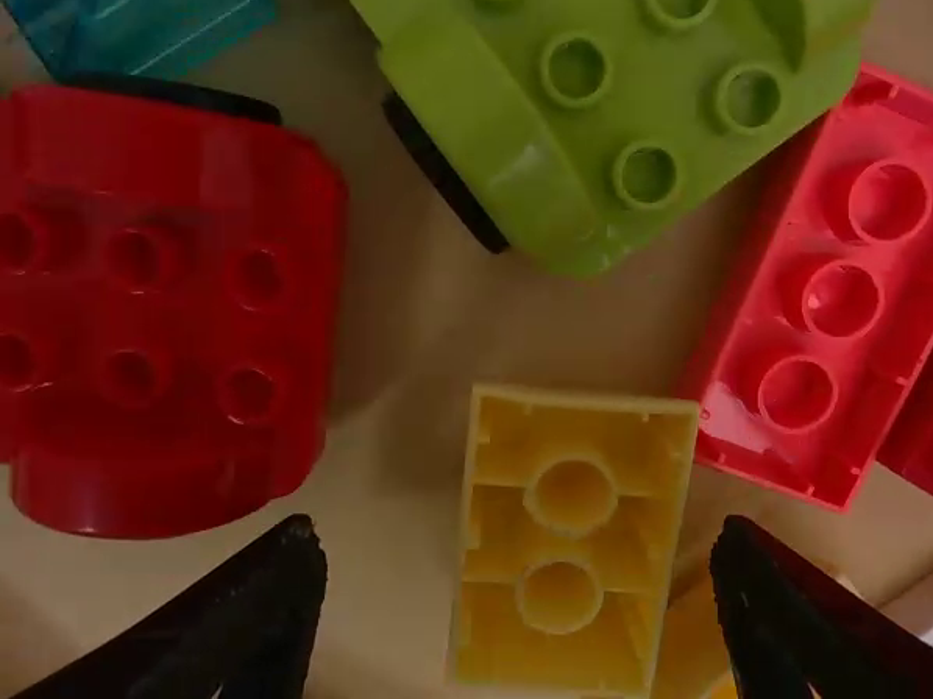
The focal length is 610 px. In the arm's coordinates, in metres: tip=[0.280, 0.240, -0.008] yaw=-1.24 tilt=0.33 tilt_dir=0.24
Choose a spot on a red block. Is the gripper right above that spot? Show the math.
Red block: at (841, 294)
Spot straight below the gripper: (515, 551)
Error right in the picture ≈ 0.054 m
Error up in the picture ≈ 0.038 m
Picture right, in the arm's axes = (cos(yaw), sin(yaw)) = (cos(-1.24), sin(-1.24)) = (0.325, -0.946)
Picture up, in the arm's axes = (-sin(yaw), cos(yaw)) = (0.946, 0.325)
Move = error right × picture right + error up × picture up = 0.054 × (0.325, -0.946) + 0.038 × (0.946, 0.325) = (0.053, -0.039) m
New position = tip + move = (0.280, 0.240) + (0.053, -0.039) = (0.333, 0.201) m
Length of the move = √(0.053² + (-0.039)²) = 0.066 m
Lined up (within 0.02 m)? 0.066 ≥ 0.02, so no
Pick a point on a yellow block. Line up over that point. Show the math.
Yellow block: at (570, 500)
Spot straight below the gripper: (515, 551)
Error right in the picture ≈ 0.007 m
Error up in the picture ≈ 0.009 m
Picture right, in the arm's axes = (cos(yaw), sin(yaw)) = (cos(-1.24), sin(-1.24)) = (0.325, -0.946)
Picture up, in the arm's axes = (-sin(yaw), cos(yaw)) = (0.946, 0.325)
Move = error right × picture right + error up × picture up = 0.007 × (0.325, -0.946) + 0.009 × (0.946, 0.325) = (0.011, -0.004) m
New position = tip + move = (0.280, 0.240) + (0.011, -0.004) = (0.291, 0.236) m
Length of the move = √(0.011² + (-0.004)²) = 0.012 m
Lined up before the move (within 0.02 m)? 0.012 < 0.02, so yes
